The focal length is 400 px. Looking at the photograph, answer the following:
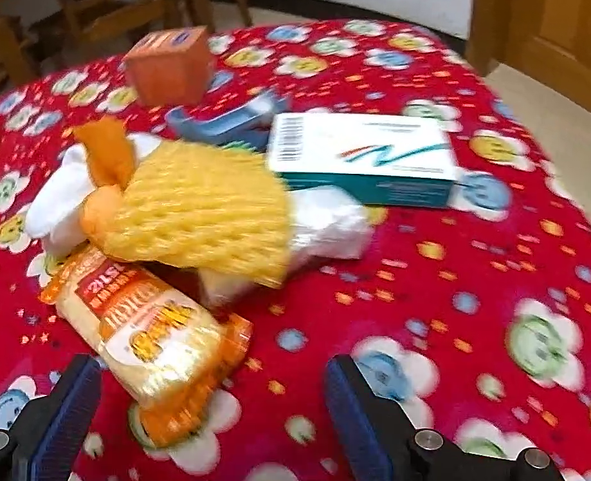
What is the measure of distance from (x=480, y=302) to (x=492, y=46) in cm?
162.9

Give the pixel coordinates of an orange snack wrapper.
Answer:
[148, 331]

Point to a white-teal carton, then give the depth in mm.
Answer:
[361, 158], 179 mm

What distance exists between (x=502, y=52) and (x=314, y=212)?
1777 millimetres

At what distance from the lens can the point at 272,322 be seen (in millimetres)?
151

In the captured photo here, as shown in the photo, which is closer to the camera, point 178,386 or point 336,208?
point 178,386

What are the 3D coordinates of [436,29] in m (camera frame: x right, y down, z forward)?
(0.626, -0.864, 1.426)

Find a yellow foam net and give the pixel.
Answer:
(206, 209)

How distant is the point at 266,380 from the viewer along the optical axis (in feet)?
0.444

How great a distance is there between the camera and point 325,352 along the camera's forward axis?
14.2 centimetres

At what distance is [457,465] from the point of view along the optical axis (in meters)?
0.069

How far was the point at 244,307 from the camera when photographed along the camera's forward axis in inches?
6.10

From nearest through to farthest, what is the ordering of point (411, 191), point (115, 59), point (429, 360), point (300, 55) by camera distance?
point (429, 360)
point (411, 191)
point (300, 55)
point (115, 59)

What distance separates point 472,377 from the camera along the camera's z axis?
131 millimetres

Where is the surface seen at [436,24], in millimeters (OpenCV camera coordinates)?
(624, -882, 1408)

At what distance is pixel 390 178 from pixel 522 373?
9.9 cm

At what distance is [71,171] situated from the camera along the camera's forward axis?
0.160 meters

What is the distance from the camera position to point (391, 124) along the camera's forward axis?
19.5 cm

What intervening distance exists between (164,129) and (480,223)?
19.6 cm

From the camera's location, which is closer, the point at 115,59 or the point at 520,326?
the point at 520,326
